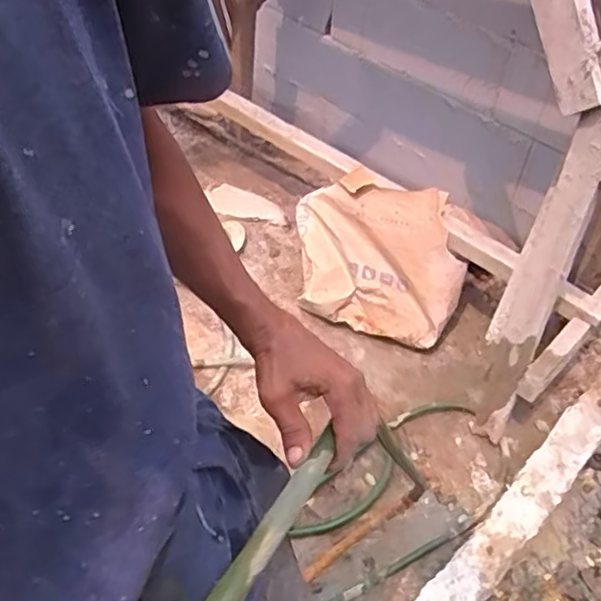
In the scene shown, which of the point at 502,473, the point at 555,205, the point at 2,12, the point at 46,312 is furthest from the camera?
the point at 502,473

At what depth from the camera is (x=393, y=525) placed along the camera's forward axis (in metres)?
1.267

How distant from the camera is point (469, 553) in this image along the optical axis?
1.007 metres

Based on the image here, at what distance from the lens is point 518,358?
1.219 metres

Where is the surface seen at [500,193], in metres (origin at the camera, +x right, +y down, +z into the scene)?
(0.531, -0.280, 1.683)

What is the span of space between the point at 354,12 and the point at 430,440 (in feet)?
3.763

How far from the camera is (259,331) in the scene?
49.2 centimetres

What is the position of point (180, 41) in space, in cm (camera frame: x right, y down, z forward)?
(-6.4, -13.8, 35.9)

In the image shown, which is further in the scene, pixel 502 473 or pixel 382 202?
pixel 382 202

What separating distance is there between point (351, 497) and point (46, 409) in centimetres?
112.3

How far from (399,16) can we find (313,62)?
354mm

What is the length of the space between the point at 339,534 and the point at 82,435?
1.071 metres

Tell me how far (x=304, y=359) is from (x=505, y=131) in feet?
4.435

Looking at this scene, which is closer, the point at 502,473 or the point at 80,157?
the point at 80,157

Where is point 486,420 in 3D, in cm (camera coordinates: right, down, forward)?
(41.5, 26.8, 138.3)

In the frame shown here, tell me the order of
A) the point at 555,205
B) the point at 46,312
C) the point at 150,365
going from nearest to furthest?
the point at 46,312, the point at 150,365, the point at 555,205

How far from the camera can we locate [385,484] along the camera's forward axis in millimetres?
1312

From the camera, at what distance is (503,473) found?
1329 millimetres

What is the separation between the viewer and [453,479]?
4.440 feet

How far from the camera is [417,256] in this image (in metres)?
1.517

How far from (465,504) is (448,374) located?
344mm

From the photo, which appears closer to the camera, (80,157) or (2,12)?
(2,12)

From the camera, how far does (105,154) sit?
27.7 cm
